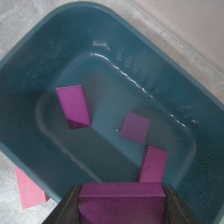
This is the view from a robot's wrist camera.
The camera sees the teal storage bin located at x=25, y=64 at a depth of 0.144 meters.
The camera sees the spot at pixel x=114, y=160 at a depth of 0.176 meters.
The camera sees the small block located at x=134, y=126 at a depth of 0.153 meters.
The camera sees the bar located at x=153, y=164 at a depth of 0.161 meters.
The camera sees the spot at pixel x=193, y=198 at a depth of 0.136 meters.
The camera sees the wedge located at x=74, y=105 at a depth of 0.166 meters.
